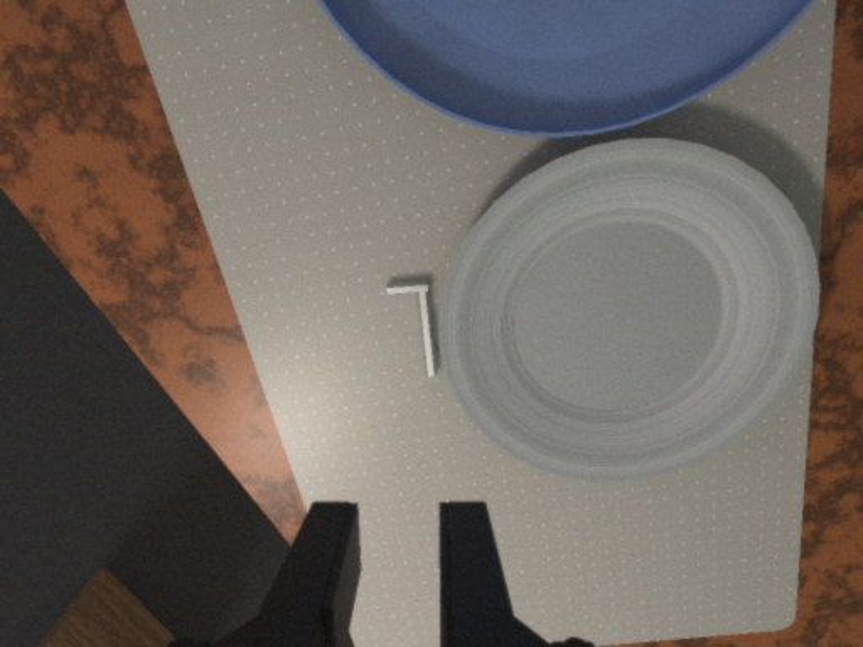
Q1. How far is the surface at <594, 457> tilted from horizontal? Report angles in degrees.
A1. approximately 18°

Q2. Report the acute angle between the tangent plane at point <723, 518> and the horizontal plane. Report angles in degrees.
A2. approximately 0°

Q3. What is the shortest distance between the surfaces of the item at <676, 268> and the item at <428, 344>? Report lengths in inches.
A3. approximately 0.5 in

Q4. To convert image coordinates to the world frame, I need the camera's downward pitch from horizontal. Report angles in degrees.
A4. approximately 67°

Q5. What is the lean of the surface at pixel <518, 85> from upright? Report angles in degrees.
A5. approximately 73°

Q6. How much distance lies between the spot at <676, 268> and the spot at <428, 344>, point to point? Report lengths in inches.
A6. approximately 5.9 in

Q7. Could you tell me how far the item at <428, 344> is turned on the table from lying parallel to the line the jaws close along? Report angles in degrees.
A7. approximately 85°

